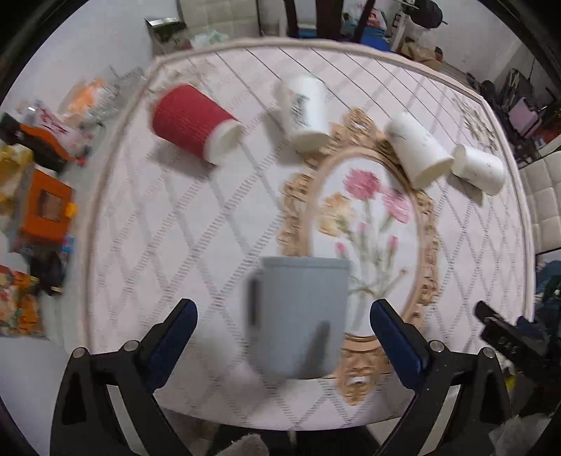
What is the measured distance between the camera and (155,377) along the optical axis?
0.203ft

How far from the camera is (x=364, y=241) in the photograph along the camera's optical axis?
240 millimetres

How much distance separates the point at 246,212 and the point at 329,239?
0.332 feet

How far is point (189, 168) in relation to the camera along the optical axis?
265mm

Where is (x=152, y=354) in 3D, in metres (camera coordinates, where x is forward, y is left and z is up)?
(0.065, 0.051, -0.046)

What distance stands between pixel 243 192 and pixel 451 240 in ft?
0.96

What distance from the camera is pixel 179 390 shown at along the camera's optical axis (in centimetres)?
20.8

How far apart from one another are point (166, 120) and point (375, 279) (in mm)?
313

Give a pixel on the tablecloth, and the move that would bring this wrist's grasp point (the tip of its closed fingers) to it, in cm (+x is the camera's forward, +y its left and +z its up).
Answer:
[175, 246], offset (11.5, 13.2, 2.5)

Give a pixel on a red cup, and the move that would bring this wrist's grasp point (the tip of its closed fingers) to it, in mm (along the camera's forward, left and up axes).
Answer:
(195,123), offset (74, 98, 164)

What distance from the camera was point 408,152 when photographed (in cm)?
21.5

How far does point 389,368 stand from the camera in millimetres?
209

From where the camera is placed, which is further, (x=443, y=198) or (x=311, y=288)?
(x=443, y=198)

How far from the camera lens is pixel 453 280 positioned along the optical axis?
0.23m

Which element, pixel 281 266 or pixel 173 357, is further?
pixel 281 266

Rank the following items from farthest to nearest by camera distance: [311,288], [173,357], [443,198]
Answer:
[443,198] > [311,288] > [173,357]

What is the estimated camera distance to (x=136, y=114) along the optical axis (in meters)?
0.29

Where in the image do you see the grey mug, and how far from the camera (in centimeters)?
[298,316], 15.3 centimeters

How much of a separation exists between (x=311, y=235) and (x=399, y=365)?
0.18m

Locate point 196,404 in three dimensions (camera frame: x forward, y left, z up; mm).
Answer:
(204, 113, -219)
